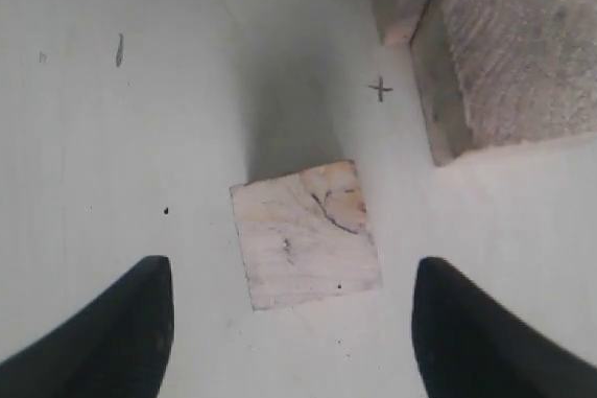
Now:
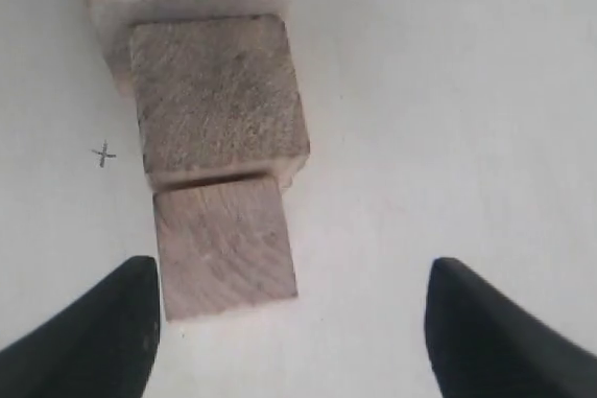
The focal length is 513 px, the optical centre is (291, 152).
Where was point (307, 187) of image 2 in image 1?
out of view
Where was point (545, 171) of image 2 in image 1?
out of view
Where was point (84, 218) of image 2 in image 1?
[370, 147]
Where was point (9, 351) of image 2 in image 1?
on the gripper
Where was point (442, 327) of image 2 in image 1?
on the gripper
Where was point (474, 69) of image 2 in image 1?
out of view
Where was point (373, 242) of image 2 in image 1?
out of view
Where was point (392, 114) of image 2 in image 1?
out of view
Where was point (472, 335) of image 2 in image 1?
on the gripper
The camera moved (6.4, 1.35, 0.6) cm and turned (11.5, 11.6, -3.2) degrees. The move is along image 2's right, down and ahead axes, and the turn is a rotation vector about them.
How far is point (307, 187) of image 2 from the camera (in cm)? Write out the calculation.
Same point in image 1: out of view, so can't triangulate
Depth by eye ≈ 19.9 cm
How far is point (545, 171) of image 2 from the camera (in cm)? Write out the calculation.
Same point in image 1: out of view, so can't triangulate
Depth by eye ≈ 21.3 cm
